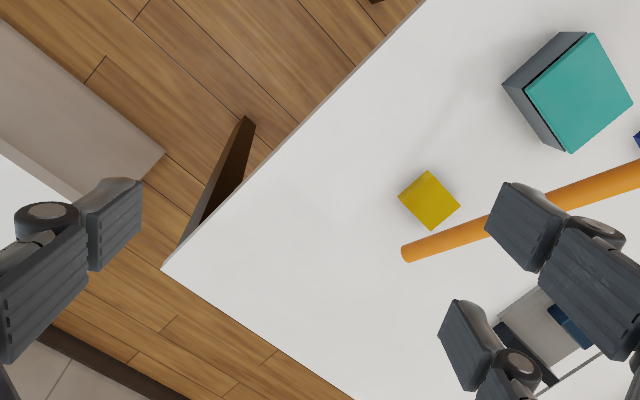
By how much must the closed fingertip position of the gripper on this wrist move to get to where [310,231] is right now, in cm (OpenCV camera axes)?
(-0.9, 2.7, 34.4)

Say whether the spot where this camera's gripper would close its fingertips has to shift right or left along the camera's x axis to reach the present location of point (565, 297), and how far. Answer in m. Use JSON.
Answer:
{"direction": "right", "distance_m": 0.069}

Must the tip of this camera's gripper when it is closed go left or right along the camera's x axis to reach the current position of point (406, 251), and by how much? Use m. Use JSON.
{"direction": "right", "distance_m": 0.101}

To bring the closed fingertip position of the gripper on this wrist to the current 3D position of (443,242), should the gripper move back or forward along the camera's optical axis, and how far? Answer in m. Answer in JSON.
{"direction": "forward", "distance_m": 0.251}

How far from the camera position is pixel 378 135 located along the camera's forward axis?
17.58 inches

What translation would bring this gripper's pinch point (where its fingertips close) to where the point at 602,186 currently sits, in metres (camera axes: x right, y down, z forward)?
(0.231, -0.025, 0.157)

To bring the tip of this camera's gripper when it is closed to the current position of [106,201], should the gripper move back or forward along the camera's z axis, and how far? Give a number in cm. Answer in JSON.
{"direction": "back", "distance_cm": 3.0}

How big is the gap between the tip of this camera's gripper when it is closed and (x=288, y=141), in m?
0.306

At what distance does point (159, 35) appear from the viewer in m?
1.127

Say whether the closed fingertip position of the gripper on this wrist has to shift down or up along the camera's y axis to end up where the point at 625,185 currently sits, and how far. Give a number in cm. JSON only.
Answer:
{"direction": "up", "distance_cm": 2.6}

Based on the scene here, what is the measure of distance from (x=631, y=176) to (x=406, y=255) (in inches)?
8.42

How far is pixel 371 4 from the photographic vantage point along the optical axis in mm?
1149

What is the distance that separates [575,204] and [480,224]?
81mm

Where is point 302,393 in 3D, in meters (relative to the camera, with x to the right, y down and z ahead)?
(-0.084, 0.924, 1.797)

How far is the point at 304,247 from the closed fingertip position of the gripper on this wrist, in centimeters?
35.6

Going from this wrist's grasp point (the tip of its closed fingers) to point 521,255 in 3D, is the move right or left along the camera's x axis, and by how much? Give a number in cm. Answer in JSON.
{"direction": "right", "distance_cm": 6.8}

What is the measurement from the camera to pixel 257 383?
174.2 cm

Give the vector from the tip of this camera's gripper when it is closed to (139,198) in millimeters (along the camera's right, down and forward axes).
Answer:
(-62, -15, -12)

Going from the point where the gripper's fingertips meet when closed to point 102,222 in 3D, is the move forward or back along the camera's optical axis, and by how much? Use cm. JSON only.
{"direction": "back", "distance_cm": 3.6}
